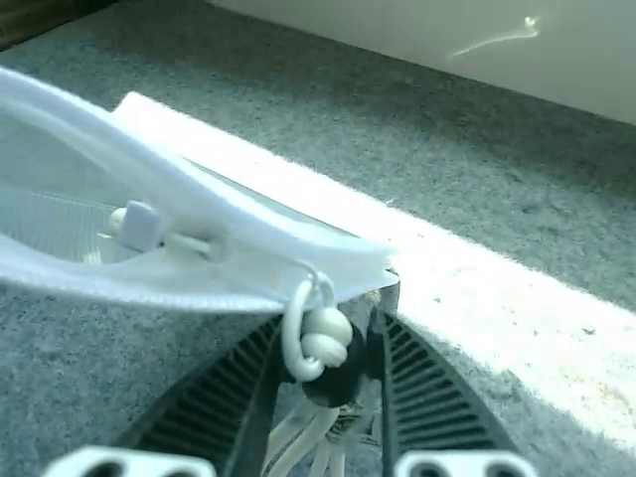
Query: Distance of the surface at (457,409) from the lens, in cm? Digits only.
Result: 8.9
Query: Distance of the surface at (241,425) from the lens, in cm? Digits only.
Result: 8.8
Query: Distance of the surface at (292,238) from the lens, in cm? Digits only.
Result: 11.3
Query: Distance of the surface at (179,35) from the lens, in cm? Digits only.
Result: 52.0
Query: Distance of the surface at (501,208) from the lens, in cm? Digits only.
Result: 31.0
Query: Distance of the surface at (172,98) from the lens, in cm? Digits only.
Result: 43.0
Query: In this picture, how far from the camera is the surface at (620,198), in cm? Digits only.
Result: 30.8
Query: distance from the surface at (501,208) to the surface at (457,409), in cm? Digits only.
Result: 24.6
